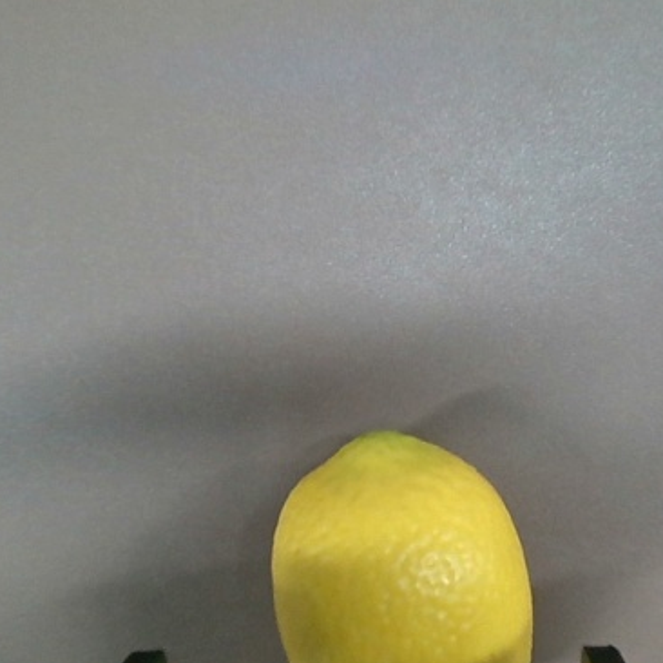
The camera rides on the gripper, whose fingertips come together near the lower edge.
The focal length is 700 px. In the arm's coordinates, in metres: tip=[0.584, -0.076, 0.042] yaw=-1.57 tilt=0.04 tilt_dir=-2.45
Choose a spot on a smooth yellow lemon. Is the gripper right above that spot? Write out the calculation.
Smooth yellow lemon: pixel (404, 596)
Where the gripper would land: (376, 658)
Offset right in the image ~ 0.006 m
Offset up in the image ~ 0.016 m
Image right, in the arm's axes = (cos(yaw), sin(yaw)) = (cos(-1.57), sin(-1.57)) = (0.001, -1.000)
Image up, in the arm's axes = (-sin(yaw), cos(yaw)) = (1.000, 0.001)
Move = offset right * image right + offset up * image up = 0.006 * (0.001, -1.000) + 0.016 * (1.000, 0.001) = (0.016, -0.006) m
Target = tip + move = (0.584, -0.076) + (0.016, -0.006) = (0.600, -0.082) m
Distance to move = sqrt(0.016**2 + (-0.006)**2) = 0.017 m
Lined up (within 0.02 m)? 0.017 < 0.02, so yes
